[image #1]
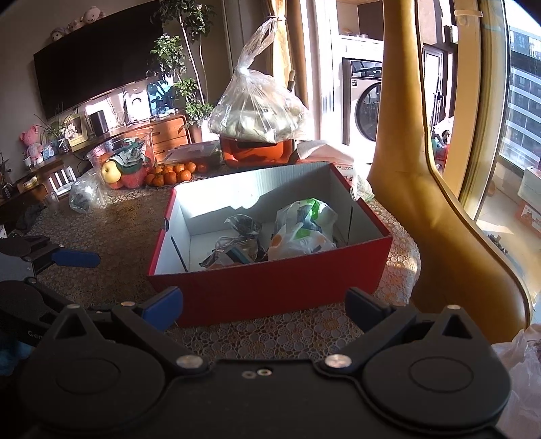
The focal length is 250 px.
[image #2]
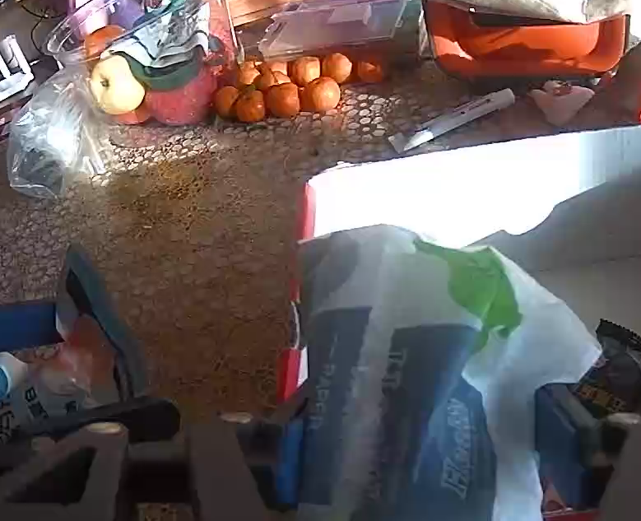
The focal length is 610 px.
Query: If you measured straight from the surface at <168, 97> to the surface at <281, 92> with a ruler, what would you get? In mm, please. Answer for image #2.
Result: 129 mm.
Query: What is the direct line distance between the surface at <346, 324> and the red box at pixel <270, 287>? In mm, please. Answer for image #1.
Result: 117 mm.
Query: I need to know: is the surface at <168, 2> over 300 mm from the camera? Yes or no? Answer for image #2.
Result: Yes.
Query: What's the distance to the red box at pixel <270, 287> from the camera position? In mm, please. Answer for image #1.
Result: 275 mm.
